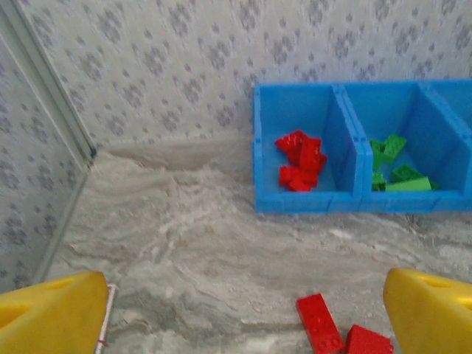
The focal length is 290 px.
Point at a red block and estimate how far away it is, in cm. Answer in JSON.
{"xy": [363, 341], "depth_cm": 30.6}
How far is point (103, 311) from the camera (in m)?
0.09
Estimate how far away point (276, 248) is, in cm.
42.6
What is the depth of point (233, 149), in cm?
59.2
